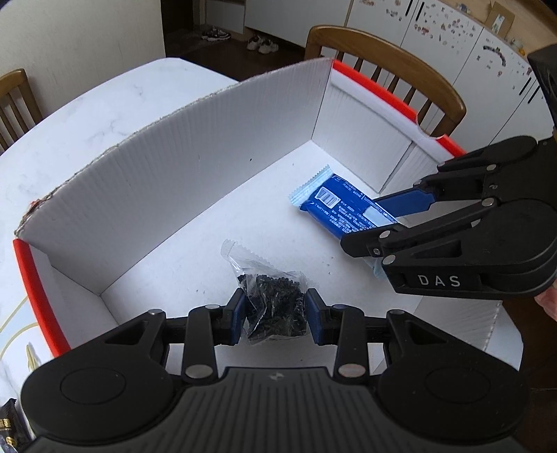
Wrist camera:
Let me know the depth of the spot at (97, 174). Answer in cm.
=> I'd estimate 11.8 centimeters.
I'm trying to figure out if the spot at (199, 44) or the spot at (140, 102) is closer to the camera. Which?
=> The spot at (140, 102), by the look of it.
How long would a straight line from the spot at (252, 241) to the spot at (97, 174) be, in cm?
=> Approximately 13.8 centimeters.
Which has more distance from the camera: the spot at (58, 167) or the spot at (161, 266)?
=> The spot at (58, 167) is further away.
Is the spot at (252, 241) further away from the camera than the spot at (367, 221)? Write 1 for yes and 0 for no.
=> 1
